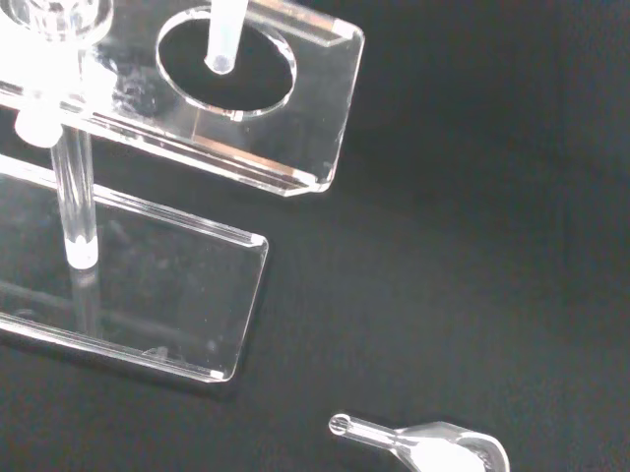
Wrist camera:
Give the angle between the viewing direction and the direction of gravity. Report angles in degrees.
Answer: 33
